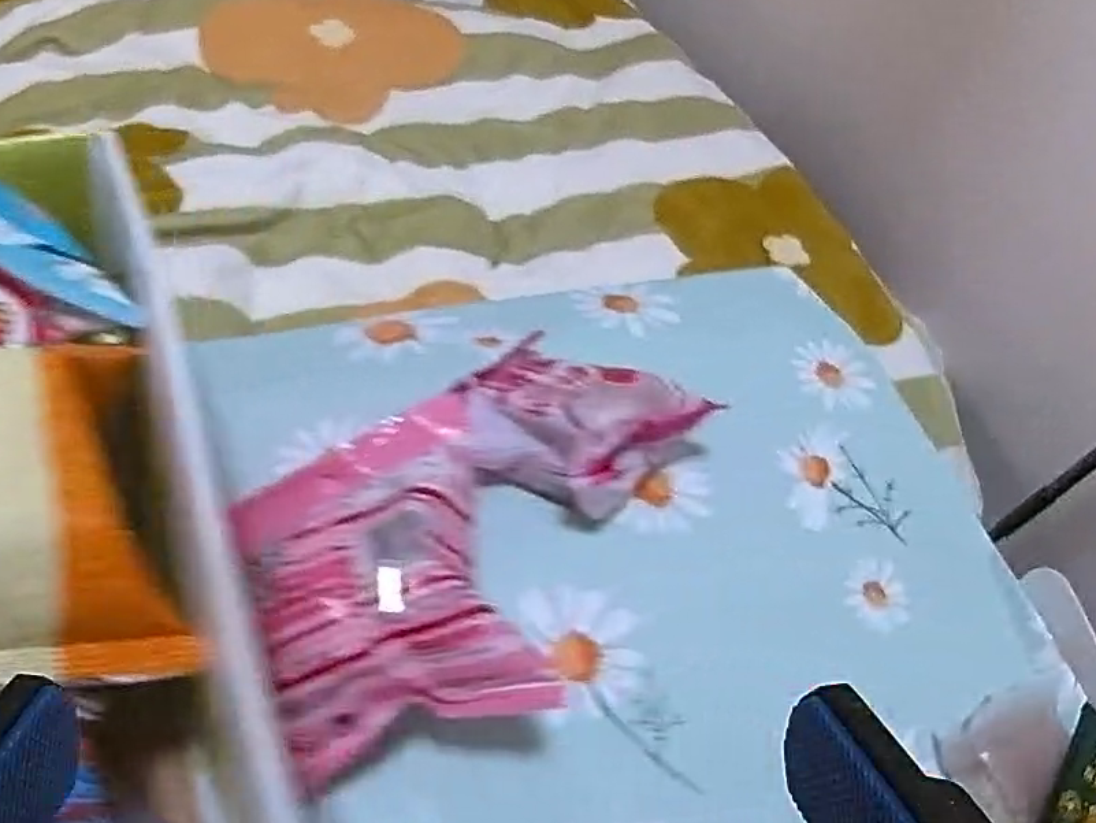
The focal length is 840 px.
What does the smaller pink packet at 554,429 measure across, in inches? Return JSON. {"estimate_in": 2.5}
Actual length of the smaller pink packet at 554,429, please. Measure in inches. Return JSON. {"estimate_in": 3.9}
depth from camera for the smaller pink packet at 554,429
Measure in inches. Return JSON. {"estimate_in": 14.0}
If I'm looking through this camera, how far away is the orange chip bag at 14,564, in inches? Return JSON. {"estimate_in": 7.8}
